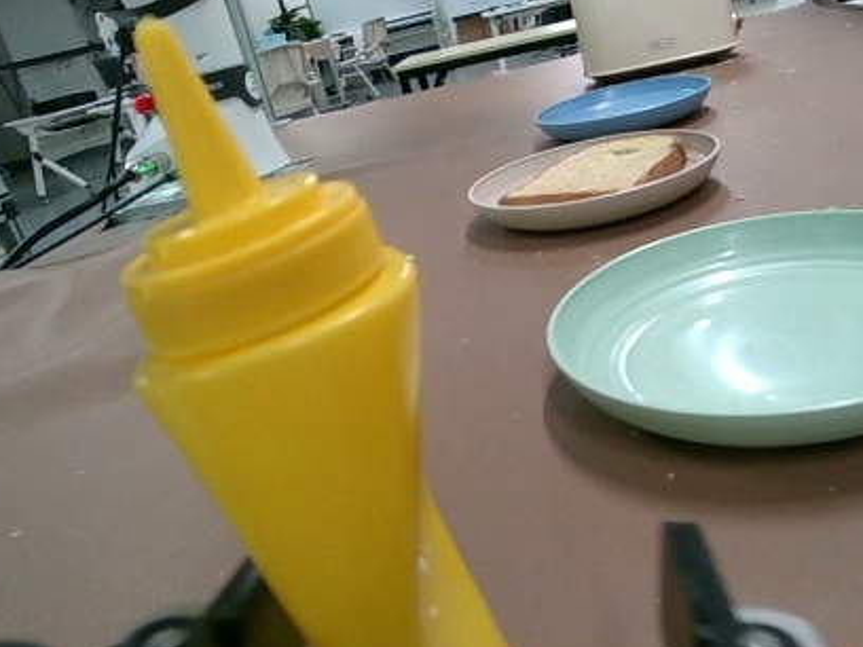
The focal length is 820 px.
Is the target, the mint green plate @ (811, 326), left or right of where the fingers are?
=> right
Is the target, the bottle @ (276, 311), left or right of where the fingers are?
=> left
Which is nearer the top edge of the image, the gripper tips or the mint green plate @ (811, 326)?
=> the mint green plate @ (811, 326)
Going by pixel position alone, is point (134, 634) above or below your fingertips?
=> below
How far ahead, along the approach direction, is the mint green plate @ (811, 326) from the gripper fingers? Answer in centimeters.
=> 19.5
